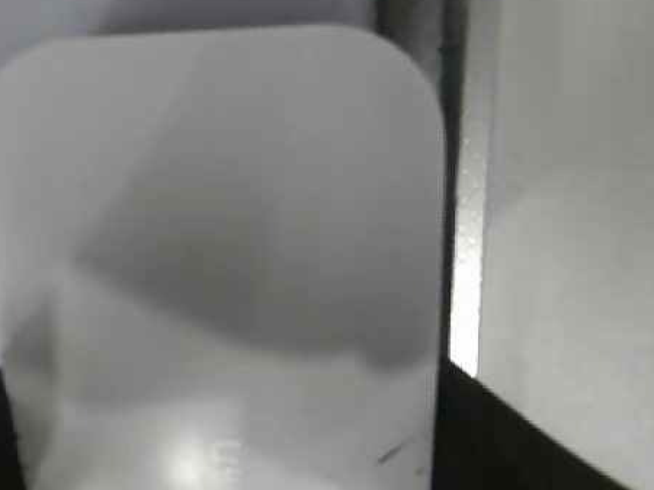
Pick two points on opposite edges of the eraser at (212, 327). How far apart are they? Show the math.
Physical size ≈ 5.8 cm
Opposite edges: (3, 327), (438, 327)
Size in the image = 438 − 3 = 435 px
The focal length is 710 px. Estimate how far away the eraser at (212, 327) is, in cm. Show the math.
Distance from the camera = focal length × physical size ÷ size in the image = 710 × 5.8 ÷ 435 = 9.5 cm
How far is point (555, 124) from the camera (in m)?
0.126
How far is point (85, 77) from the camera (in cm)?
8.7
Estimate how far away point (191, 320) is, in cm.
9.4
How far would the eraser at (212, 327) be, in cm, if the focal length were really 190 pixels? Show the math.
Distance from the camera = focal length × physical size ÷ size in the image = 190 × 5.8 ÷ 435 = 2.5 cm
